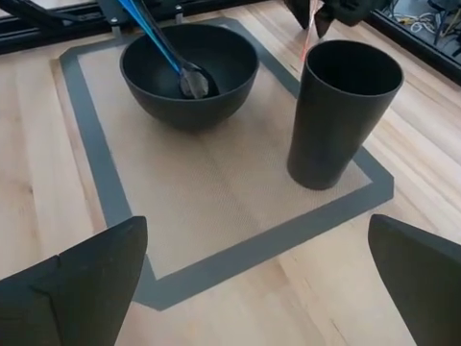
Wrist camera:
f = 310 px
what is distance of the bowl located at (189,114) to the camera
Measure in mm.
310
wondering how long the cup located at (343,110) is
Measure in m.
0.139
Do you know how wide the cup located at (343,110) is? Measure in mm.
68
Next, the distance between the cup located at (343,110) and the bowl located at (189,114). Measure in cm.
14.7
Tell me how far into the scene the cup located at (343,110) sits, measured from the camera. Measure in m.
0.236
